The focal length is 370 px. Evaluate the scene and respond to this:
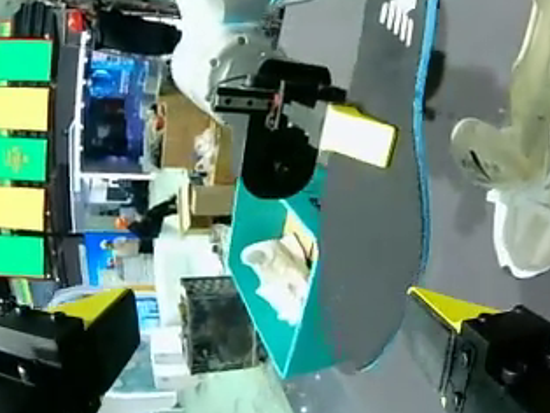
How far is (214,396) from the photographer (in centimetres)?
440.9

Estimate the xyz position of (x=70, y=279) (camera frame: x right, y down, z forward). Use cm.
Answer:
(-405.8, 155.3, 654.6)

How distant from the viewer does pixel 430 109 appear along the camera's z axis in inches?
18.69

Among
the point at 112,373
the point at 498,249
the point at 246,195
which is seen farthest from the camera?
the point at 246,195

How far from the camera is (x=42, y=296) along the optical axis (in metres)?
6.523

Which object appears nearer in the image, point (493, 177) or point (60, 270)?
point (493, 177)

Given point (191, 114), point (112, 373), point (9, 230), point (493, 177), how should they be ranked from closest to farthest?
point (112, 373), point (493, 177), point (191, 114), point (9, 230)

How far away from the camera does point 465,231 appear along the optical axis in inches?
16.81

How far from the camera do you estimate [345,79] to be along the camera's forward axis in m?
0.662

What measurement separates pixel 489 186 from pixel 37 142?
7.211 meters

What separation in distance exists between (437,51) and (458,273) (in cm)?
30.5

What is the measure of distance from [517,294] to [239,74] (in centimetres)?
38.3

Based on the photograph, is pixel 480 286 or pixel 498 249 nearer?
pixel 498 249

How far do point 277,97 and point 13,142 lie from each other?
723.7 centimetres

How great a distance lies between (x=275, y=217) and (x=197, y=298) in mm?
1893

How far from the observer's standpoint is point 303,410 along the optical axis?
2.417 meters

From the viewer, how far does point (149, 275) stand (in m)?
6.533

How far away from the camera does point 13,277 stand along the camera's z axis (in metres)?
6.105

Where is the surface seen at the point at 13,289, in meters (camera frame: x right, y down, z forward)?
(-5.447, 1.915, 6.232)

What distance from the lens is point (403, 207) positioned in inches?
6.80

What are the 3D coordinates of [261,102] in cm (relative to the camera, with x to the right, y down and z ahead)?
(-0.9, -7.0, 24.3)

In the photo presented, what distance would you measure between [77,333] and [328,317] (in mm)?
181
